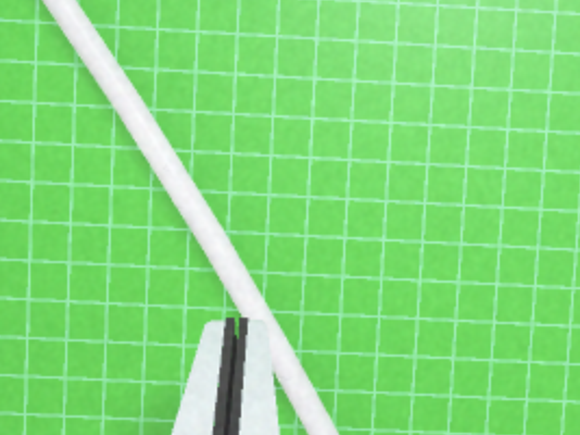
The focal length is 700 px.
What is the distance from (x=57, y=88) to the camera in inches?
6.74

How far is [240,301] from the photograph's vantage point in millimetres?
170

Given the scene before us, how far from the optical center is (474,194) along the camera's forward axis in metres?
0.173

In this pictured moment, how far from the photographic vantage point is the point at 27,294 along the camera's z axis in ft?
0.578

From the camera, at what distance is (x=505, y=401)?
6.99 inches

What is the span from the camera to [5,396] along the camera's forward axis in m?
0.179

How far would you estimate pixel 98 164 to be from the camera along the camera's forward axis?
0.173 metres

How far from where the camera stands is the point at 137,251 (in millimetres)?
175
